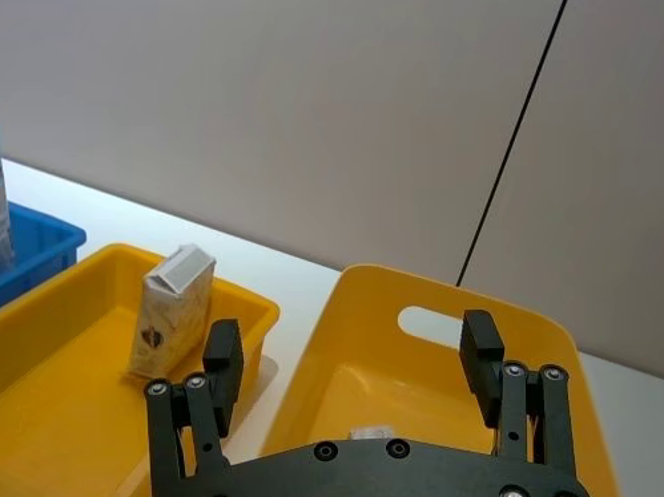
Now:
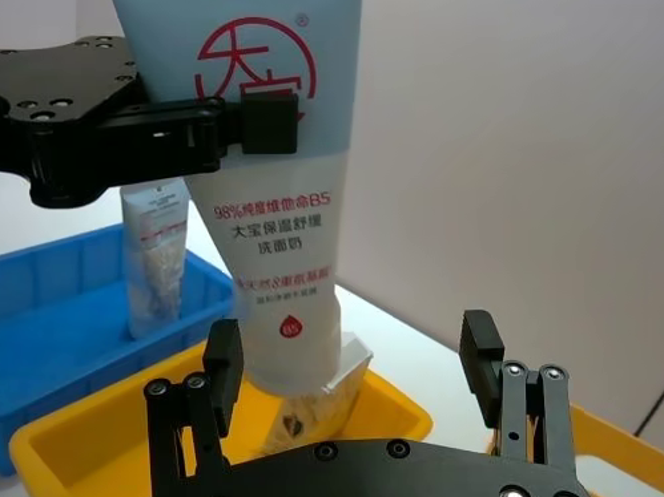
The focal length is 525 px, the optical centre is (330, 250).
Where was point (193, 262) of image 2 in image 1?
[20, 212]
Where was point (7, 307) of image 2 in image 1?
out of view
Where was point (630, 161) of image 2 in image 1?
[412, 60]
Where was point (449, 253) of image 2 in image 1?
[277, 167]
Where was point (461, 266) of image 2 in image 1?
[290, 177]
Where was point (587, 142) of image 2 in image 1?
[377, 47]
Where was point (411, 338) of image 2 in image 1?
[257, 252]
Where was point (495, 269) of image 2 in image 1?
[320, 174]
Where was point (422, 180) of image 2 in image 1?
[240, 100]
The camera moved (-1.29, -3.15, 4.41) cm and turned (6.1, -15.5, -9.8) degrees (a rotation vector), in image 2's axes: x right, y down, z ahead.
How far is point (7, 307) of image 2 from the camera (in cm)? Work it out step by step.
Same point in image 1: out of view, so can't triangulate
Depth by eye ~ 49.0 cm
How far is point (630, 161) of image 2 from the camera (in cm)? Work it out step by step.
Same point in image 1: (412, 60)
Lens distortion: small
With the camera's turn undone = (412, 60) rotated by (-6.1, 15.5, 9.8) degrees = (591, 137)
Disparity in x = 591 - 630 = -39 px
Pixels from centre = 591 - 330 = 261 px
Depth = (focal length * move right - pixels from centre * move ahead) / disparity = (525 * (-1.29) - 261 * 4.41) / (-39) = (-677.25 - 1151.01) / (-39) = -1828.26 / (-39) = 46.9 cm
